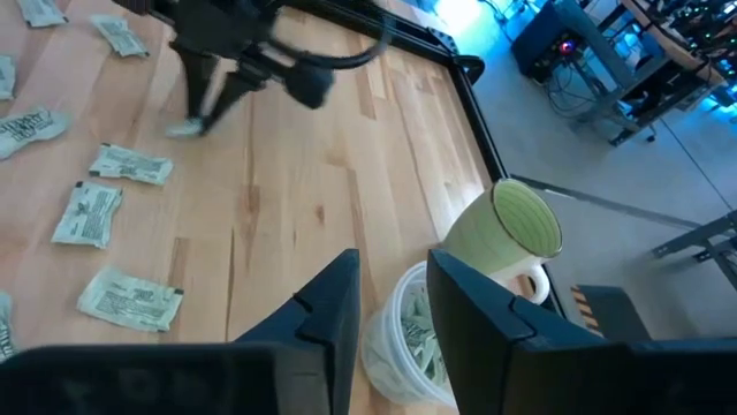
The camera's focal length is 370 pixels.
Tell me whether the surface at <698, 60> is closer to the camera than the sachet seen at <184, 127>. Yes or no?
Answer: no
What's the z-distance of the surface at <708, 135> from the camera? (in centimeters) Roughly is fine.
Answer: 443 cm
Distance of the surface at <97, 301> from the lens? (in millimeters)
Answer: 247 mm
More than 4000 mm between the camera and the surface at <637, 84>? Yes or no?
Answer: no
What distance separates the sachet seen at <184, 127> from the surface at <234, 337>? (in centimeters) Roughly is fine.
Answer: 20 cm
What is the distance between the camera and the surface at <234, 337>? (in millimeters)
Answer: 277 mm
